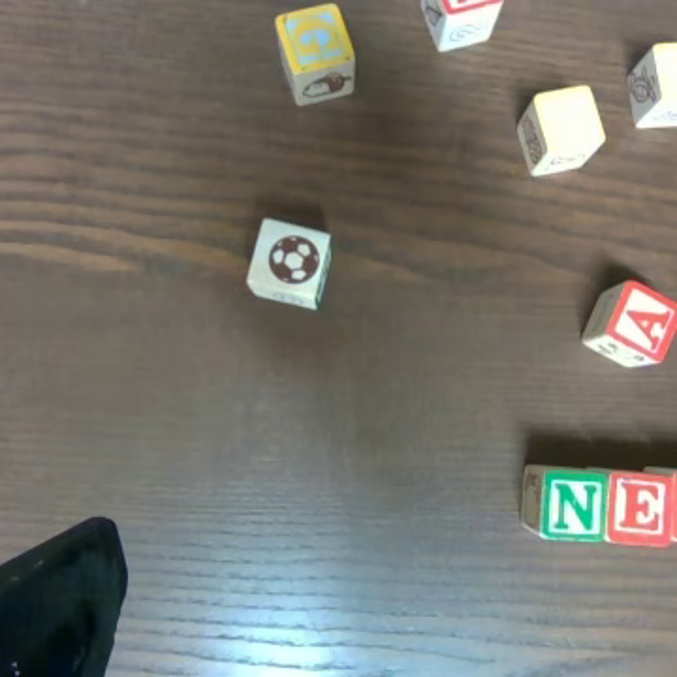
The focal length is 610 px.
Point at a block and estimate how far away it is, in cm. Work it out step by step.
Position in the image: (316, 87)
Endpoints: (283, 63), (350, 46)
Apparent size = √((350 - 283)² + (63 - 46)²) = 69 px
Physical size ≈ 3.2 cm
Distance = focal length × physical size / apparent size = 610 × 3.2 / 69 = 28.3 cm
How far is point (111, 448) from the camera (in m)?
0.273
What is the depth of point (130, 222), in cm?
28.8
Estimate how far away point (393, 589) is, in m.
0.280
